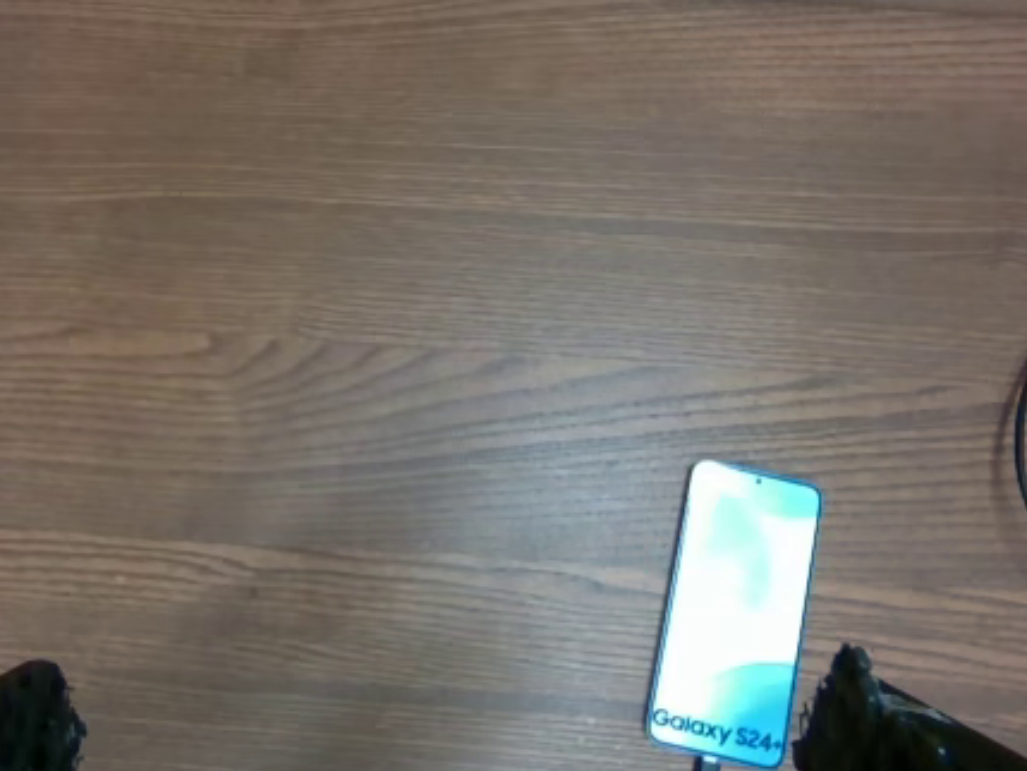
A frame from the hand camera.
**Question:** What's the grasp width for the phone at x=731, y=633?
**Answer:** roughly 7.5 centimeters

